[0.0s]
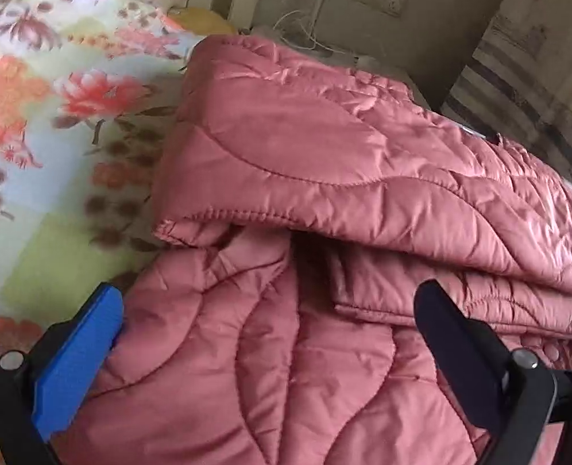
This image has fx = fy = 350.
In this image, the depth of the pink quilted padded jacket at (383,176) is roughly 16 centimetres.
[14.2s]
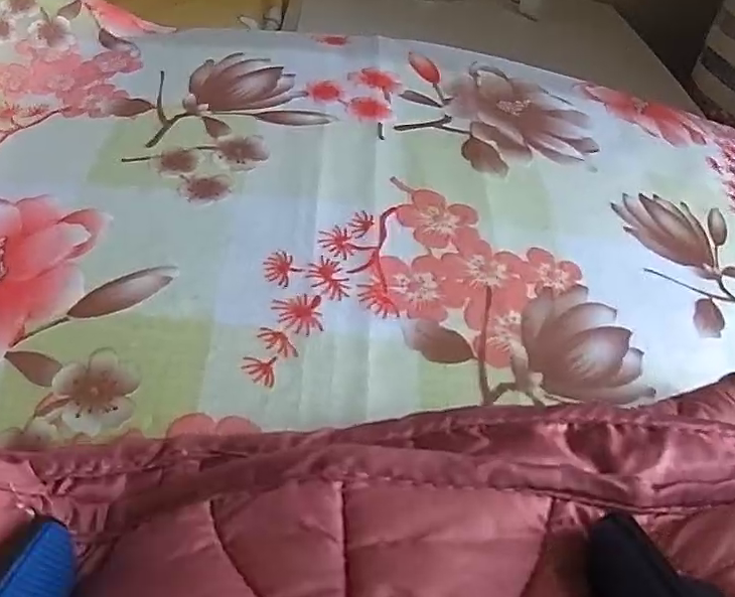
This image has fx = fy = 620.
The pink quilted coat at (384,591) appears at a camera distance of 11 centimetres.
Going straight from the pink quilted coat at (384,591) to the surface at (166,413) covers 8 centimetres.
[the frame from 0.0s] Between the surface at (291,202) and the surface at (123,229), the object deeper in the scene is the surface at (123,229).
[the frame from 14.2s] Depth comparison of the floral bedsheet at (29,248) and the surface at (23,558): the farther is the floral bedsheet at (29,248).
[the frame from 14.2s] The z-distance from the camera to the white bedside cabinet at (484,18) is 76 centimetres.
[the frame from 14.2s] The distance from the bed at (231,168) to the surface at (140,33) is 13 centimetres.
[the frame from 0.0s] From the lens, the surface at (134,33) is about 31 centimetres away.
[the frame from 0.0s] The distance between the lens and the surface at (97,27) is 28 centimetres.
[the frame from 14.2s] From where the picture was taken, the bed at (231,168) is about 23 centimetres away.
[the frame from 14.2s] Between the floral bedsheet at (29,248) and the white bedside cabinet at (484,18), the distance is 73 centimetres.
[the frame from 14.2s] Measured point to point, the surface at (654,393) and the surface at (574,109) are 17 centimetres apart.
